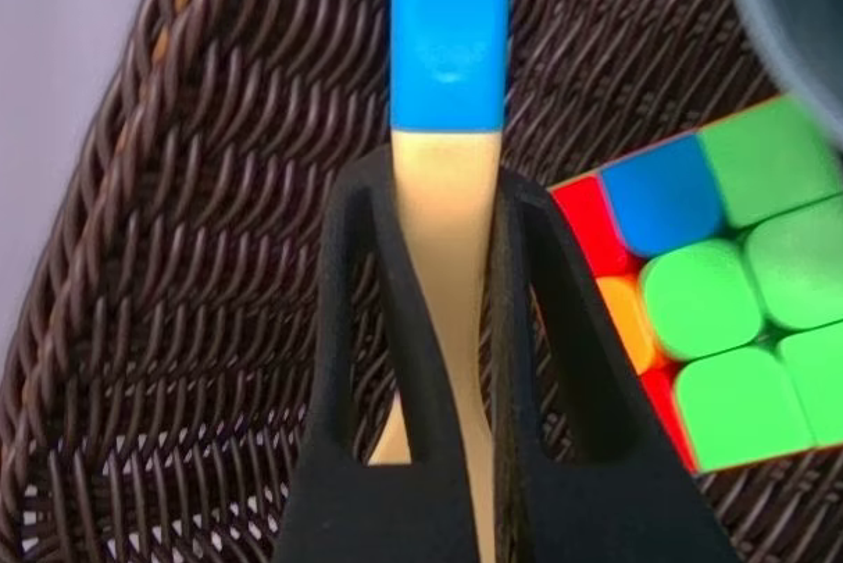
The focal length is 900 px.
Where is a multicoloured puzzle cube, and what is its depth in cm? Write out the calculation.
Position in the image: (778, 346)
Opposite edges: (682, 135), (825, 447)
Size in pixels = √((825 - 682)² + (447 - 135)²) = 343 px
Physical size ≈ 5.4 cm
Depth = focal length · physical size / size in pixels = 900 · 5.4 / 343 = 14.2 cm
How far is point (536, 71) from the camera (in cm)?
23.0
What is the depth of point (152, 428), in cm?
21.3
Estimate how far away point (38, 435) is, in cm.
19.1
